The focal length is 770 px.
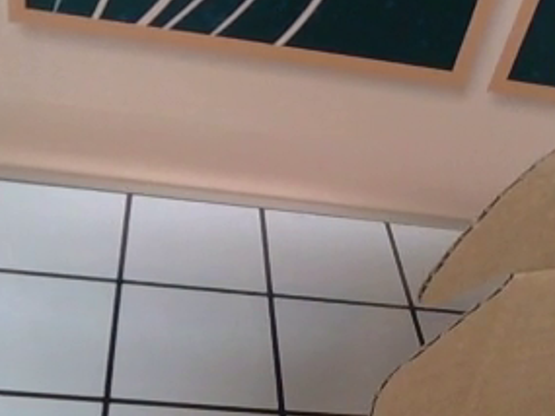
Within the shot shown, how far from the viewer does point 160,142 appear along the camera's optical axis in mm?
601

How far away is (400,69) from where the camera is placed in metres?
0.582

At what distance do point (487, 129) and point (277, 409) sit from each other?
0.992 ft

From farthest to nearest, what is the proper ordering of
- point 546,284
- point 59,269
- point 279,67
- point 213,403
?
point 279,67 > point 59,269 > point 213,403 > point 546,284

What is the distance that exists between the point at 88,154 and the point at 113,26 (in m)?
0.104

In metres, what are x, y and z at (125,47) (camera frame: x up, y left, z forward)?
(0.112, 0.107, 0.557)

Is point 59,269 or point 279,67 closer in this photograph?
point 59,269

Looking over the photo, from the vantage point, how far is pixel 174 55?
22.17 inches

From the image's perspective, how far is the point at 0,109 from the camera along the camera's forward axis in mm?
575

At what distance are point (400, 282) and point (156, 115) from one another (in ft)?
0.720

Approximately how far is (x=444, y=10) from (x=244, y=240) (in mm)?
214

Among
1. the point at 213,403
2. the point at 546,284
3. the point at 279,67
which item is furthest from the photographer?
the point at 279,67

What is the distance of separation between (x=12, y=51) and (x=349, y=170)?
0.875ft

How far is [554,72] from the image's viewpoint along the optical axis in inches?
23.34

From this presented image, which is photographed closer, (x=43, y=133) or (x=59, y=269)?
(x=59, y=269)

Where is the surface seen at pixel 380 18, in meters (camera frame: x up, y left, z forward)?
(0.131, -0.072, 0.559)

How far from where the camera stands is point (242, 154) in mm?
611

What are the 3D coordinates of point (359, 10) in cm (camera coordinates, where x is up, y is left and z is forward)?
(13.6, -5.7, 55.6)

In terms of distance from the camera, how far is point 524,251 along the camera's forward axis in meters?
0.207

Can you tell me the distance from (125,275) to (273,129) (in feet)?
0.567

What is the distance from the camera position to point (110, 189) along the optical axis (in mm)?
580

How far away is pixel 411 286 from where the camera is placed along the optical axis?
0.549 m
